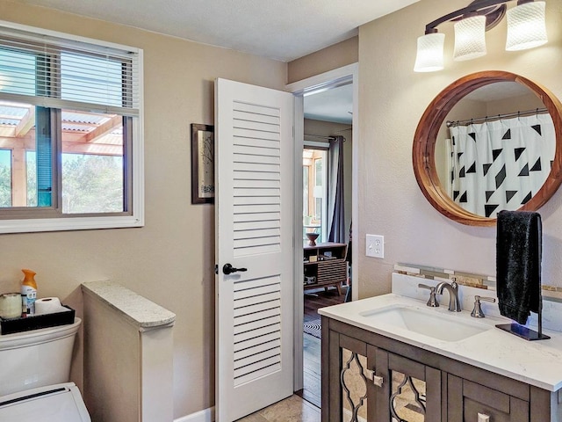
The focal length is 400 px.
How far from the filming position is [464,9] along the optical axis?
1664 mm

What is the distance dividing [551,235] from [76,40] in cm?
237

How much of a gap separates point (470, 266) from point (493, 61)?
885 mm

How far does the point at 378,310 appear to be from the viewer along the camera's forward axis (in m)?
1.85

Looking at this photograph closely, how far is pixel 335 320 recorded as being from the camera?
5.75ft

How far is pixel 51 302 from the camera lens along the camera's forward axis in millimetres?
1872

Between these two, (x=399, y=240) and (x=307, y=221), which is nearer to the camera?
(x=399, y=240)

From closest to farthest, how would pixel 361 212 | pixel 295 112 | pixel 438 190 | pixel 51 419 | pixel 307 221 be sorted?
pixel 51 419 < pixel 438 190 < pixel 361 212 < pixel 295 112 < pixel 307 221

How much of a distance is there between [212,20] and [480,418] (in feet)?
7.01

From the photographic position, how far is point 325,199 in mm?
6344

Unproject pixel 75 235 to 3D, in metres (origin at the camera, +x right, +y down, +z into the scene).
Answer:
(-1.07, 0.13, 2.11)

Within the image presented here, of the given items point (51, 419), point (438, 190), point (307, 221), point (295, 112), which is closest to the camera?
point (51, 419)

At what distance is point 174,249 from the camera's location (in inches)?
96.2

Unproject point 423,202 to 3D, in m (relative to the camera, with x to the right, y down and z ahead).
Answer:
(0.70, -0.04, 1.99)

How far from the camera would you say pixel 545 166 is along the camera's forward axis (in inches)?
62.1

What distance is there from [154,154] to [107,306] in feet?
3.07

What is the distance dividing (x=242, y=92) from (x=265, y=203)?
2.35ft

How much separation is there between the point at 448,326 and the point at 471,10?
1.31m

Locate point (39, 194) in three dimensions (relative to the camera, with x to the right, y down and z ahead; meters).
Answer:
(-1.22, -0.08, 2.05)

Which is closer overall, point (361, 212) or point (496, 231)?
point (496, 231)

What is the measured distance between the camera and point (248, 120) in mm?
2566

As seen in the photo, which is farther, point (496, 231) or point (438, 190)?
point (438, 190)

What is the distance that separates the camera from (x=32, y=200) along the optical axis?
2.03 metres
